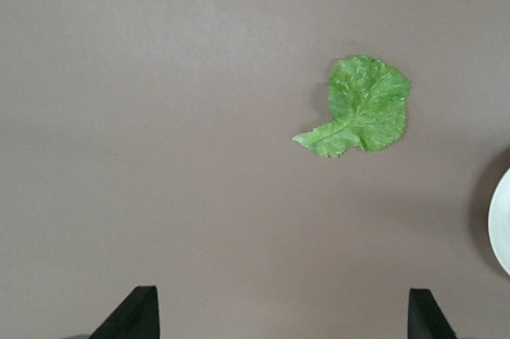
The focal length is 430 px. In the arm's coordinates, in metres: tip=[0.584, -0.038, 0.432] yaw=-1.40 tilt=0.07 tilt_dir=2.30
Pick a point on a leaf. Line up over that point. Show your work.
Leaf: pixel (368, 90)
Spot straight below the gripper: (321, 157)
Offset right in the picture ~ 0.065 m
Offset up in the picture ~ 0.092 m
Picture right, in the arm's axes = (cos(yaw), sin(yaw)) = (cos(-1.40), sin(-1.40)) = (0.170, -0.985)
Picture up, in the arm's axes = (-sin(yaw), cos(yaw)) = (0.985, 0.170)
Move = offset right * picture right + offset up * picture up = 0.065 * (0.170, -0.985) + 0.092 * (0.985, 0.170) = (0.102, -0.048) m
New position = tip + move = (0.584, -0.038) + (0.102, -0.048) = (0.686, -0.086) m
Length of the move = sqrt(0.102**2 + (-0.048)**2) = 0.113 m
Lined up before the move (within 0.02 m)? 0.113 >= 0.02, so no
